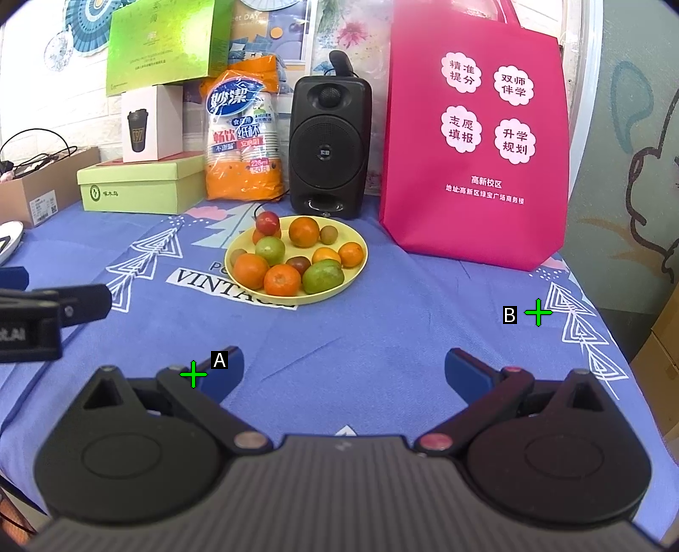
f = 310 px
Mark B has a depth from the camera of 35cm.
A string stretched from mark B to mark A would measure 40cm.
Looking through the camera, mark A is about 9cm away.
